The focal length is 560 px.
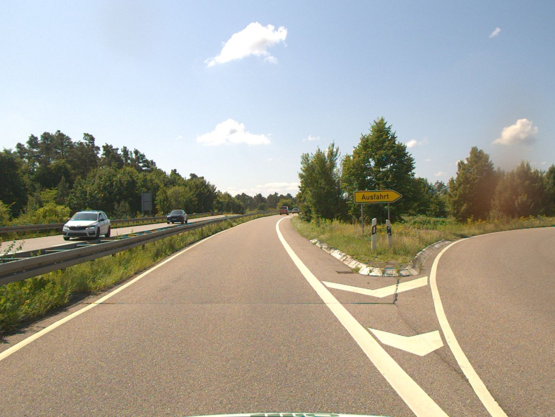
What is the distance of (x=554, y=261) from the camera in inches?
697

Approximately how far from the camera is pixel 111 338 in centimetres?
684

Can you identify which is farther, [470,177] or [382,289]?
[470,177]

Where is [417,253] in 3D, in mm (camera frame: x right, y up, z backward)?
(4255, -1315, -17206)

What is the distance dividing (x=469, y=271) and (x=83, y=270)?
9364mm

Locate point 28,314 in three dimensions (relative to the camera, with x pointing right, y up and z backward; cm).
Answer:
(-320, -130, -714)

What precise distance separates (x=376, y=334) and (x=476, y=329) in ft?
4.64

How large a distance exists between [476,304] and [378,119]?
27132mm

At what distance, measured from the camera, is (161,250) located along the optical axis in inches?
761

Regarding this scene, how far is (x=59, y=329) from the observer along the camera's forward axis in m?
7.40

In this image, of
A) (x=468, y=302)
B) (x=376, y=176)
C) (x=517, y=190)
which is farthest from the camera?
(x=517, y=190)

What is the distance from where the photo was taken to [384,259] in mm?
15220

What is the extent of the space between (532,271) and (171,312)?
34.0 feet

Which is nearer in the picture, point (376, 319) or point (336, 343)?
point (336, 343)

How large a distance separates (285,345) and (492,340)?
8.45 feet

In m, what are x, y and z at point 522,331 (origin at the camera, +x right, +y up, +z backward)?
(3.23, -1.54, -7.46)

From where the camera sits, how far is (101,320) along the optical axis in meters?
8.00

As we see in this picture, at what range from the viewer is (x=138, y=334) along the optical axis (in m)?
7.09

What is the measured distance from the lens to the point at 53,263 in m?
9.54

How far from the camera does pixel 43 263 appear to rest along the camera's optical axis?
29.8 ft

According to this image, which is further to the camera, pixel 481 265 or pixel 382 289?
pixel 481 265

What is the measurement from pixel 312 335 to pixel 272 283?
4944 mm

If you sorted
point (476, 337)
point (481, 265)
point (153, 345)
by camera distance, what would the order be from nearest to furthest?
point (153, 345) < point (476, 337) < point (481, 265)
